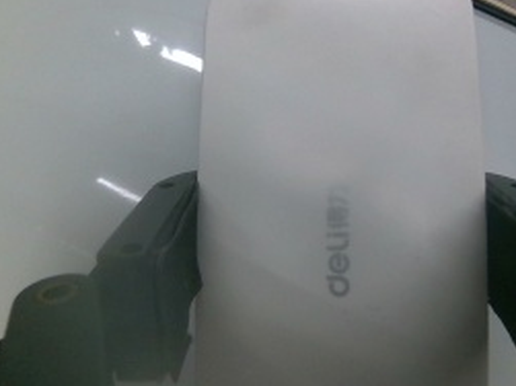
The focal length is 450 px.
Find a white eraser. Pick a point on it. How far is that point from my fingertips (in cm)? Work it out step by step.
Where the fingertips would meet: at (330, 200), depth ~ 11.2 cm
White eraser: at (342, 302), depth ~ 8.6 cm
Ahead = object depth - fingertip depth = 8.6 - 11.2 = -2.6 cm
Right of the fingertips ~ 0.0 cm
Down from the fingertips ~ 1.8 cm
Total distance = sqrt(ahead**2 + right**2 + down**2) = sqrt((-2.6)**2 + 0.0**2 + 1.8**2) = 3.2 cm
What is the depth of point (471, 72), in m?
0.092
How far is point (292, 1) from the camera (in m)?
0.096
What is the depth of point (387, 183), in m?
0.088
